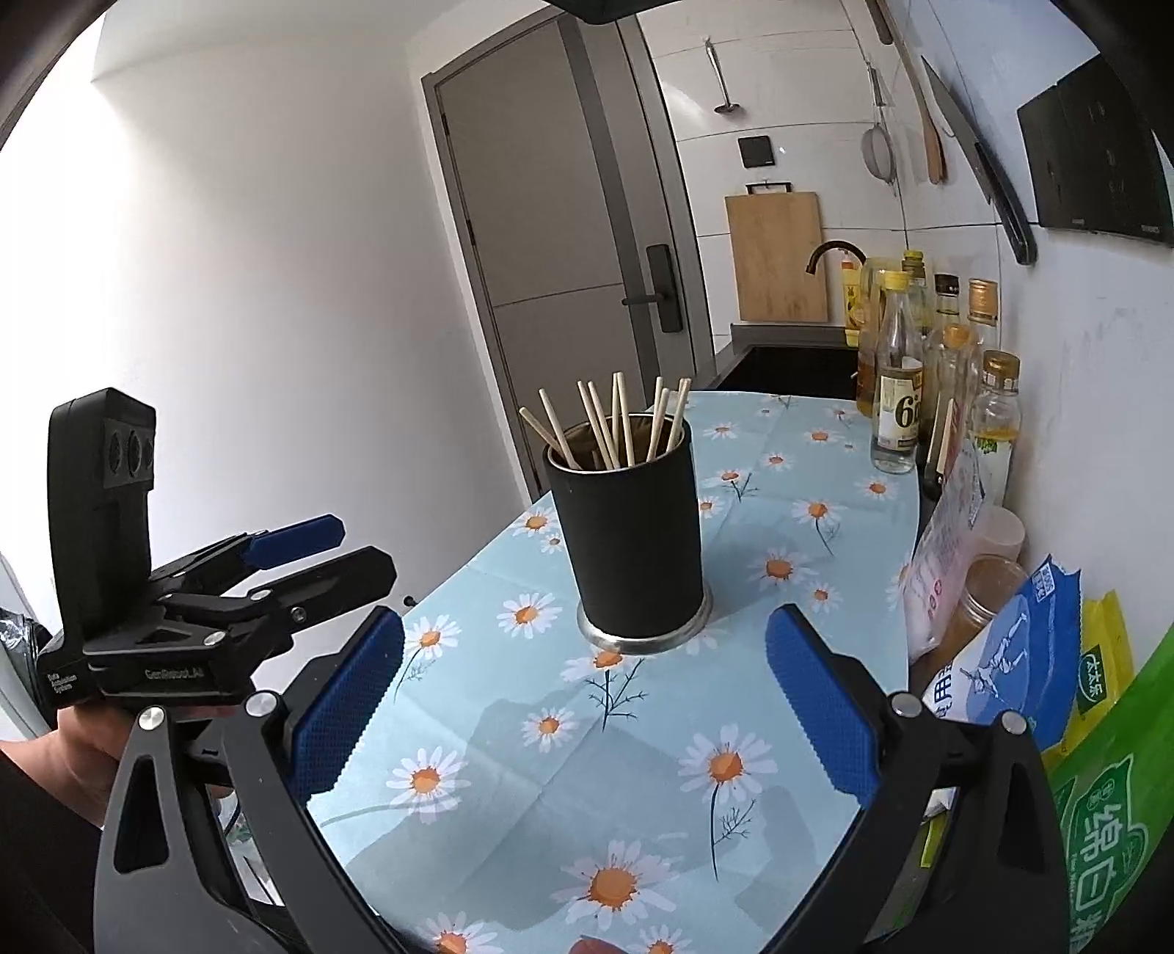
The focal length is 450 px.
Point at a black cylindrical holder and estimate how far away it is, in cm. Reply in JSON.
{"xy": [629, 525], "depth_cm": 29.5}
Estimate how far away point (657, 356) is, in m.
1.429
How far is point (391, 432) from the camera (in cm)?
153.4
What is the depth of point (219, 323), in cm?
93.0
